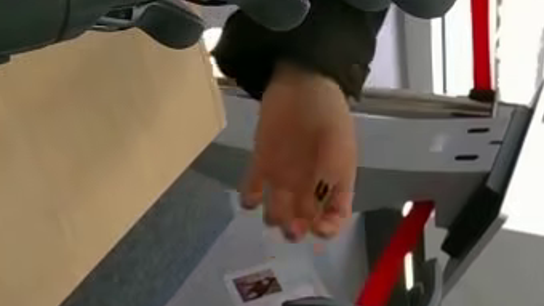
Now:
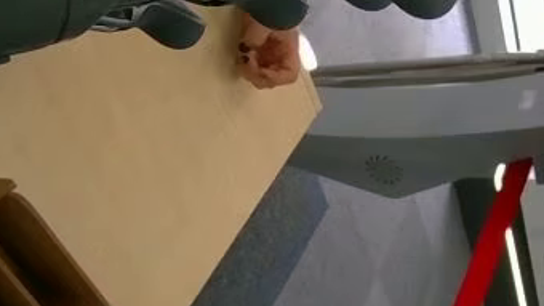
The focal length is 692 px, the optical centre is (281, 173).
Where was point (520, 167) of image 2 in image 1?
[423, 207]
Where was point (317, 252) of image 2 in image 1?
[216, 261]
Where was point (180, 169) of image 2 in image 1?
[60, 168]
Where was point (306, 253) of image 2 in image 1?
[204, 261]
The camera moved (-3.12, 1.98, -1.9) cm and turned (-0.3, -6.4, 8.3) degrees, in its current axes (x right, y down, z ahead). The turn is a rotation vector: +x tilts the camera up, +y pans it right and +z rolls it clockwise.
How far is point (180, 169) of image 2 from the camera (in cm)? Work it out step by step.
Same point in image 1: (60, 168)
Lens distortion: small
With the camera's turn undone = (60, 168) rotated by (0.3, 6.4, -8.3) degrees = (144, 190)
Disparity in x = 144 - 180 = -36 px
Pixels from centre = 144 - 281 = -137 px
Depth = (focal length × move right - pixels from centre × move ahead) / disparity = (692 × (-3.12) - (-137) × (-1.9)) / (-36) = (-2159.04 - 260.3) / (-36) = -2419.34 / (-36) = 67.2 cm
